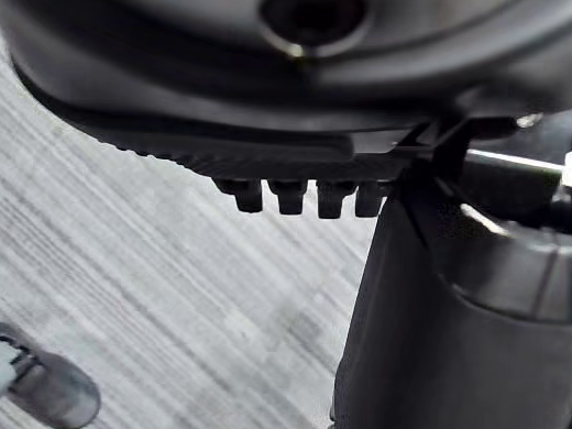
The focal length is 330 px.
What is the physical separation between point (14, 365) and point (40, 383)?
0.166 feet

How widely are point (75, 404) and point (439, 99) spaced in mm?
612

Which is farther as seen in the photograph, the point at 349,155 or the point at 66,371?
the point at 66,371

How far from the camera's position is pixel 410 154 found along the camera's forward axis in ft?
0.219

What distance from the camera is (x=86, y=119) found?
64 mm

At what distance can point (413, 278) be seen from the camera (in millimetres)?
53

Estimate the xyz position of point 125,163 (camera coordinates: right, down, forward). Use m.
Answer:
(-0.284, -0.089, 0.618)

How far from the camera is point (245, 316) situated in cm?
60.4

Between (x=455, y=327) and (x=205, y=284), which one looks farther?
(x=205, y=284)

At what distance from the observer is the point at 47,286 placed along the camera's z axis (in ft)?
1.689

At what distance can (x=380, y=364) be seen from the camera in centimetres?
5.7

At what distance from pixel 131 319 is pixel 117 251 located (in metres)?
0.115

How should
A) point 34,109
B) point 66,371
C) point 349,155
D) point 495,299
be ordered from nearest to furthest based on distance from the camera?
point 495,299 → point 349,155 → point 66,371 → point 34,109

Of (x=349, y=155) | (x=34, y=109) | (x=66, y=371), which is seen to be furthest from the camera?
(x=34, y=109)

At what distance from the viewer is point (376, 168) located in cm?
7.6

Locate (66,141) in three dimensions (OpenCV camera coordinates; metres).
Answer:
(-0.368, -0.121, 0.594)

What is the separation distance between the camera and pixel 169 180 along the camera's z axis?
0.638 m

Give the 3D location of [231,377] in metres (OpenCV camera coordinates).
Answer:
(-0.095, 0.285, 0.559)

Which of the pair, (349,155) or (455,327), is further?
(349,155)

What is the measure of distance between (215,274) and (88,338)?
210mm

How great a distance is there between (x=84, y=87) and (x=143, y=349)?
0.564 meters

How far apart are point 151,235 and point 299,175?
56.3 centimetres

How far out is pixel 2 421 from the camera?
443 mm
